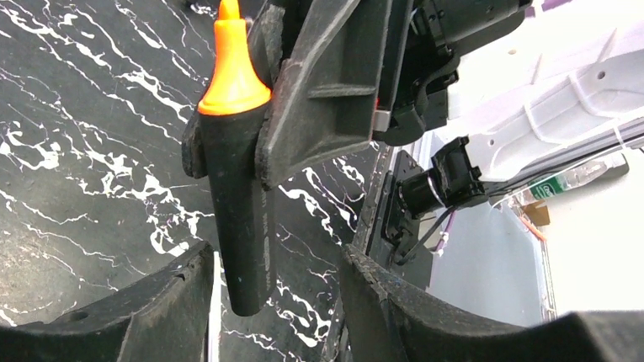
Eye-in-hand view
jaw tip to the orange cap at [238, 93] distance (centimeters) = 7.3
